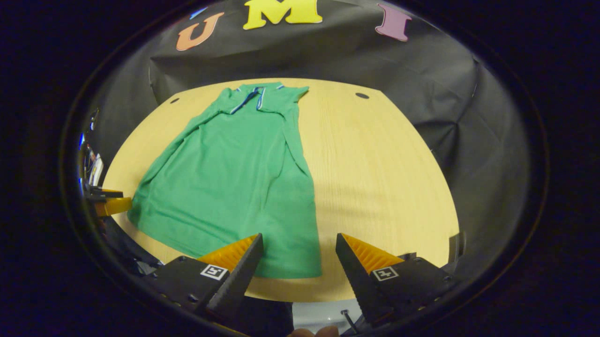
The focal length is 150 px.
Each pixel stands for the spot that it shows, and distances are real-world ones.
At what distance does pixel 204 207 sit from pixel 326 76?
0.739m

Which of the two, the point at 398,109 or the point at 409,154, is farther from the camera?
the point at 398,109

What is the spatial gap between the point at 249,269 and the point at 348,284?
13.0cm

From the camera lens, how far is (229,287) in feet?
0.200

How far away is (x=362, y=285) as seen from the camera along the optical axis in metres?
0.073

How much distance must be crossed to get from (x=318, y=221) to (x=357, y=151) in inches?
6.65

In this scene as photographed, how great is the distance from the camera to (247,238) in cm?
13.8

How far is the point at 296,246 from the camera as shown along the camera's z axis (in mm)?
174

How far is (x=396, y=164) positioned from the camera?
0.261m

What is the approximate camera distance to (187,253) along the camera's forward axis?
0.149 m

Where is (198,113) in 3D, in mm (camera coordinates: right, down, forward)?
(-308, -244, 357)

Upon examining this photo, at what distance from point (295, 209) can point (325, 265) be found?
93mm

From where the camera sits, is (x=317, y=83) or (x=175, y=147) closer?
(x=175, y=147)

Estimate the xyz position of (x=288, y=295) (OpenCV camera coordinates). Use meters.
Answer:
(-0.012, 0.152, 0.136)

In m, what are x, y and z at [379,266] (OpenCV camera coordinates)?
(0.057, 0.066, 0.081)

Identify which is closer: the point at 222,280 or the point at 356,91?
the point at 222,280

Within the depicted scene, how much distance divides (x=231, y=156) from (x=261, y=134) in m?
0.085

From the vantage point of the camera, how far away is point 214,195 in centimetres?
20.7

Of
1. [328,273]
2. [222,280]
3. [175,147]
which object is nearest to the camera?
[222,280]

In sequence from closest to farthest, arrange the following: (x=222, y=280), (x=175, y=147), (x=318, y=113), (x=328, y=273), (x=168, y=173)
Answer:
(x=222, y=280) → (x=328, y=273) → (x=168, y=173) → (x=175, y=147) → (x=318, y=113)

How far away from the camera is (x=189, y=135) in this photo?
0.280m

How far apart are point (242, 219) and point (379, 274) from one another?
0.175m

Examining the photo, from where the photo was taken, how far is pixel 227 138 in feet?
0.931
